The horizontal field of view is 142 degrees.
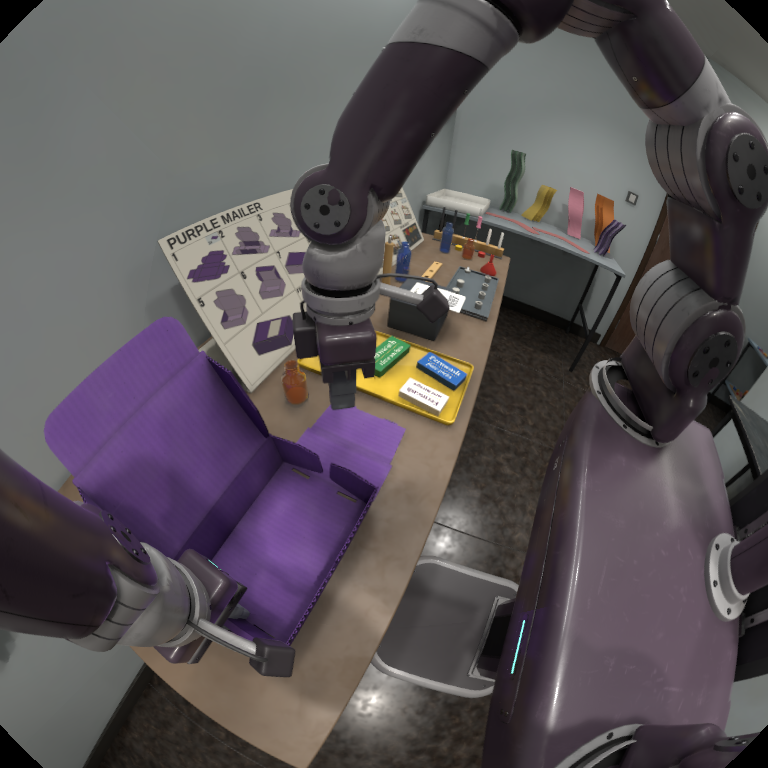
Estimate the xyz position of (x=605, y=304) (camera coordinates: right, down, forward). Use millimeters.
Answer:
(1339, -481, 1495)

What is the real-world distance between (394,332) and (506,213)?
5.726 feet

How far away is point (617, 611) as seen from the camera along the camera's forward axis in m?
0.122

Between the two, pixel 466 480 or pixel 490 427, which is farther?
pixel 490 427

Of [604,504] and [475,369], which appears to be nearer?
[604,504]

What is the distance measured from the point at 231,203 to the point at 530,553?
748 mm

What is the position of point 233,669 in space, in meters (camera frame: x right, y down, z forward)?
(-0.169, 0.320, 0.211)

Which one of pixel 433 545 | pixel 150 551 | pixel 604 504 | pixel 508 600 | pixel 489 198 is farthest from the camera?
pixel 489 198

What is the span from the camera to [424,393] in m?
0.509

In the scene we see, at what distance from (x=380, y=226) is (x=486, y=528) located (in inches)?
48.66

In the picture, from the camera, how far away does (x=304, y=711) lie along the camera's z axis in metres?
0.189

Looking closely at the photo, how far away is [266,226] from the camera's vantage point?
0.524 m

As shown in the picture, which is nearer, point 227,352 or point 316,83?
point 227,352

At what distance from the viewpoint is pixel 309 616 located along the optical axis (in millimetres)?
275

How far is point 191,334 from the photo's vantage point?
56.5cm

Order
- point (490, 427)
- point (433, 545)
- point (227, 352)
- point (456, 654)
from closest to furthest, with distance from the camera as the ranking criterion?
1. point (227, 352)
2. point (456, 654)
3. point (433, 545)
4. point (490, 427)

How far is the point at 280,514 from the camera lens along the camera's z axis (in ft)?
1.179

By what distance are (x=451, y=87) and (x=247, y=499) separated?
0.453 meters

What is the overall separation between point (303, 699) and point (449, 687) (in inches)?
25.34

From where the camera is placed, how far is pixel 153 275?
423 millimetres

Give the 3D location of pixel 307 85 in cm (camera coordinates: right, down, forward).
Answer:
(-19.0, -74.2, 49.6)

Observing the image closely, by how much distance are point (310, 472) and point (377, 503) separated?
0.333ft

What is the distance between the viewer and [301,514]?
36.3cm
